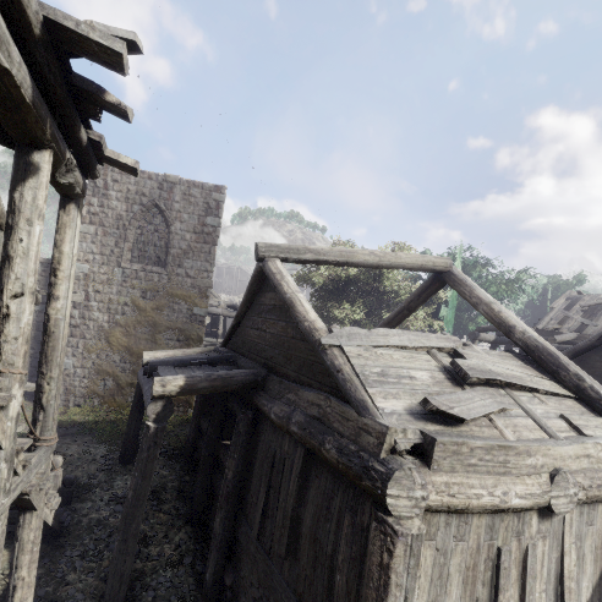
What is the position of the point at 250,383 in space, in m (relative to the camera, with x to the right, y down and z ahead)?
(-1.16, 1.82, 8.57)

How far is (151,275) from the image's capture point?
1701cm

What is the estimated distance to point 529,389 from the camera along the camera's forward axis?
6800 mm

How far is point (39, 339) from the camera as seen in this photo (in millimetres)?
16809

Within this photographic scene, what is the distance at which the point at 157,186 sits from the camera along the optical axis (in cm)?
1726

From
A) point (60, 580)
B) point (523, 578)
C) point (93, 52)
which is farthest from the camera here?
point (60, 580)

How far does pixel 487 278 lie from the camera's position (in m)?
34.0

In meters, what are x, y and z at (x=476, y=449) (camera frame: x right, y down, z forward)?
(2.11, 1.82, 5.00)

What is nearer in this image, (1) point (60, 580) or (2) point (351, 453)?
(2) point (351, 453)

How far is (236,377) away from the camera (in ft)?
27.7

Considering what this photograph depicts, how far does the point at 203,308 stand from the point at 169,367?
7.98m

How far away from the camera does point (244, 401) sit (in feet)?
30.8

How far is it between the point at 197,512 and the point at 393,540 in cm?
741

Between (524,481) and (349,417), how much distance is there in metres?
2.28

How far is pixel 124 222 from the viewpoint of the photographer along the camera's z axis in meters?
16.8

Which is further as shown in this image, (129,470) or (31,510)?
(129,470)

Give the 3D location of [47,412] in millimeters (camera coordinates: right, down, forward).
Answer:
(-4723, 2073, 6845)

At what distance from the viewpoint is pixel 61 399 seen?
51.9ft

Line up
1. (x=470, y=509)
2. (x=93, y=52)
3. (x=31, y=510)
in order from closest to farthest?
(x=93, y=52) < (x=470, y=509) < (x=31, y=510)

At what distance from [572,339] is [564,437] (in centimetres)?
2135

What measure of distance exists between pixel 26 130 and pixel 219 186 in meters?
14.0

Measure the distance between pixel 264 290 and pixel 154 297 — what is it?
32.4 feet

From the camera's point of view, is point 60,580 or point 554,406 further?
point 60,580
